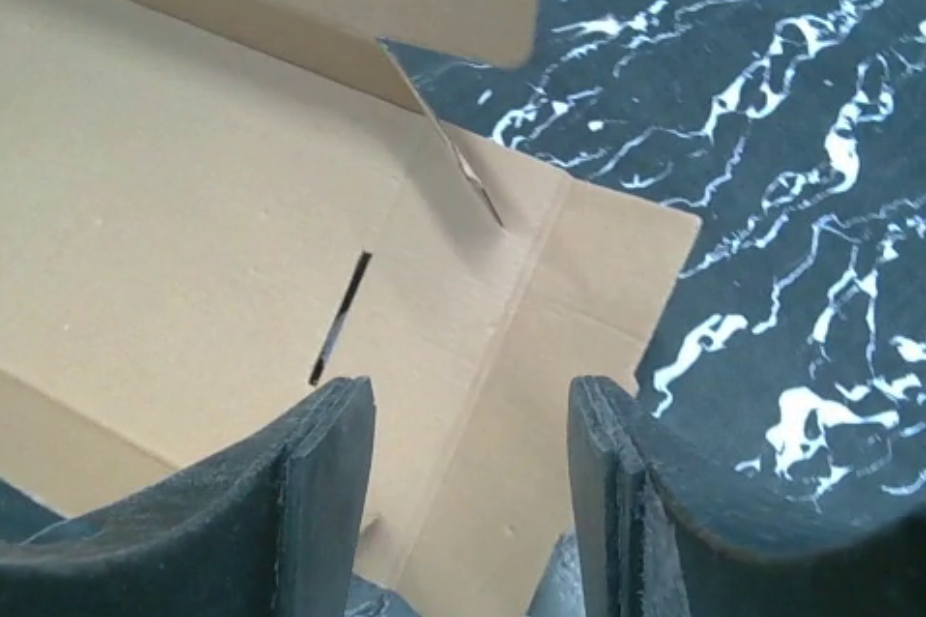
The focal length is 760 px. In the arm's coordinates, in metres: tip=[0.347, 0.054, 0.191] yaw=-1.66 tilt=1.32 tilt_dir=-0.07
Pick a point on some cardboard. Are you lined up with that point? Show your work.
Cardboard: pixel (159, 227)
Where the gripper would land, going straight down: (495, 534)
Offset right in the picture: about -0.145 m
Offset up in the picture: about 0.126 m
Picture right, in the arm's axes = (cos(yaw), sin(yaw)) = (cos(-1.66), sin(-1.66)) = (-0.089, -0.996)
Picture up, in the arm's axes = (-sin(yaw), cos(yaw)) = (0.996, -0.089)
Move = offset right * picture right + offset up * picture up = -0.145 * (-0.089, -0.996) + 0.126 * (0.996, -0.089) = (0.138, 0.133) m
Goal = tip + move = (0.347, 0.054) + (0.138, 0.133) = (0.485, 0.187) m
Distance to move = sqrt(0.138^2 + 0.133^2) = 0.192 m
Lined up (within 0.02 m)? 0.192 >= 0.02, so no
